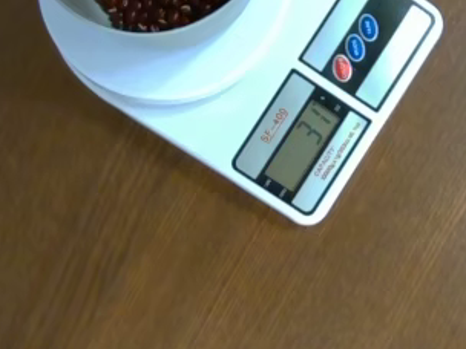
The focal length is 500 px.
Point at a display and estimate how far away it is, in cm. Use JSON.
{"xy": [316, 124], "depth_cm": 29.2}
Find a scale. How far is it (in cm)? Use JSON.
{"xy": [272, 100], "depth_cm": 28.9}
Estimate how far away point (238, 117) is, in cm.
28.7
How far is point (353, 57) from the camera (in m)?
0.29
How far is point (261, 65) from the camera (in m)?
0.29
